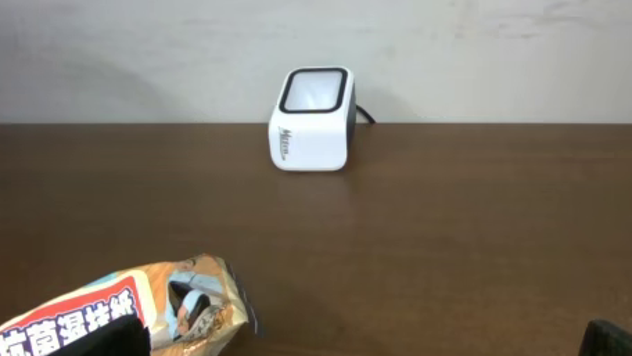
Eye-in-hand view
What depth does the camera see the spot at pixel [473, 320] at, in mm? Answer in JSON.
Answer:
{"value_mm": 307}
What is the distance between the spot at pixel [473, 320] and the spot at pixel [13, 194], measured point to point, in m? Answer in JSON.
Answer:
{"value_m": 0.548}
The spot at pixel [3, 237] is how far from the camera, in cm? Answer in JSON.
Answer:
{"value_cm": 48.9}
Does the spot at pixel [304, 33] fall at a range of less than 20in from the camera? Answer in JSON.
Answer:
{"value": false}
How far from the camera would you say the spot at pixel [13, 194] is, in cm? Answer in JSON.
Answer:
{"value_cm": 57.4}
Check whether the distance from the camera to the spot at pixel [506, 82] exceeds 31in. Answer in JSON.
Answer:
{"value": false}
